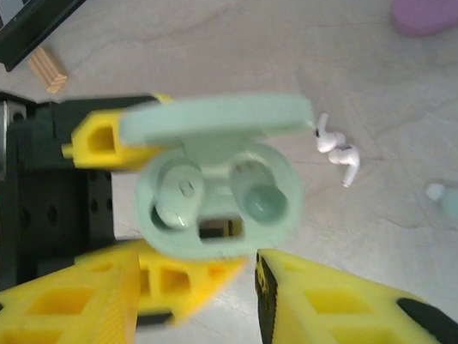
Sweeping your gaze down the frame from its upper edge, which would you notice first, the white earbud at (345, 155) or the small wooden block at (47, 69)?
the small wooden block
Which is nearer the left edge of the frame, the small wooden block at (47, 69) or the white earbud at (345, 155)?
the small wooden block
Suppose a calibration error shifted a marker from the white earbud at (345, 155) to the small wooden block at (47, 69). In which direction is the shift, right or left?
left
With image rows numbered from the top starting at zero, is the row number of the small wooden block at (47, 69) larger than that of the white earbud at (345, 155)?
no
